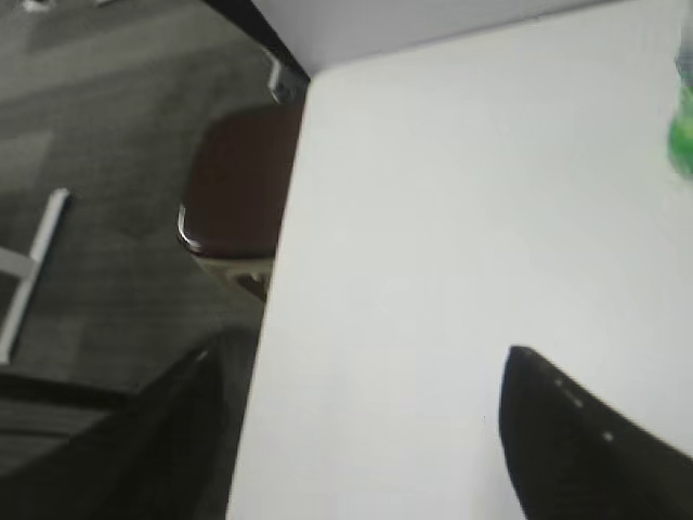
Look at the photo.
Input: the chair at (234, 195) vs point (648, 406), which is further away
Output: The chair at (234, 195).
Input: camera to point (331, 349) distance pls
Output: 17 inches.
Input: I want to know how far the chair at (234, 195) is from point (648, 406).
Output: 27 inches.
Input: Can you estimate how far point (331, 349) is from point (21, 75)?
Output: 102 inches.
